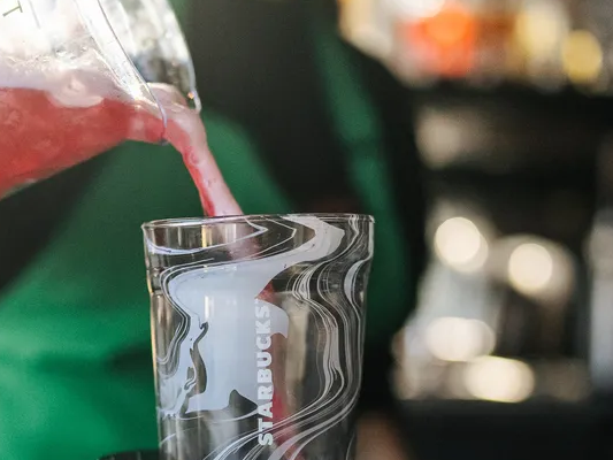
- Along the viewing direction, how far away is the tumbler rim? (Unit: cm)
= 69.4
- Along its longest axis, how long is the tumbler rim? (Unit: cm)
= 9.0
